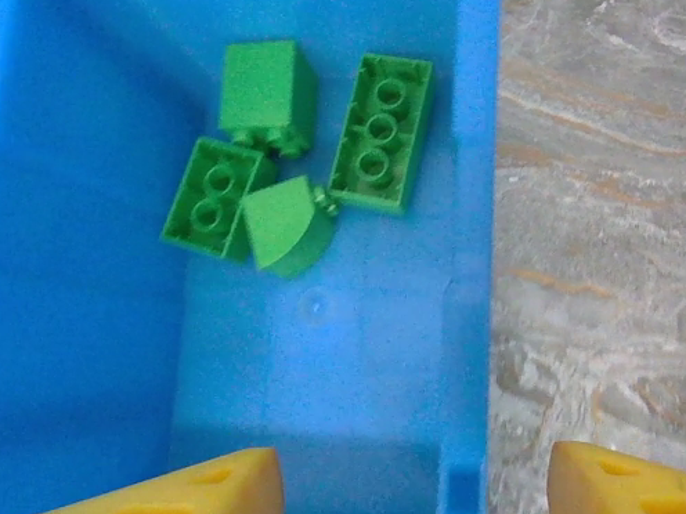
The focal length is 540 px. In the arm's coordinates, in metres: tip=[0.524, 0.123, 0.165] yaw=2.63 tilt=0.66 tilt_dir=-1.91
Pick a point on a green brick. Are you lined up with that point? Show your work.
Green brick: at (387, 115)
Going straight down, the gripper lands at: (427, 457)
Error right in the picture ≈ -0.022 m
Error up in the picture ≈ 0.123 m
Picture right, in the arm's axes = (cos(yaw), sin(yaw)) = (cos(2.63), sin(2.63)) = (-0.872, 0.490)
Picture up, in the arm's axes = (-sin(yaw), cos(yaw)) = (-0.490, -0.872)
Move = error right · picture right + error up · picture up = -0.022 · (-0.872, 0.490) + 0.123 · (-0.490, -0.872) = (-0.041, -0.118) m
New position = tip + move = (0.524, 0.123) + (-0.041, -0.118) = (0.483, 0.005) m
Distance to move = √((-0.041)² + (-0.118)²) = 0.125 m
Lined up (within 0.02 m)? 0.125 ≥ 0.02, so no
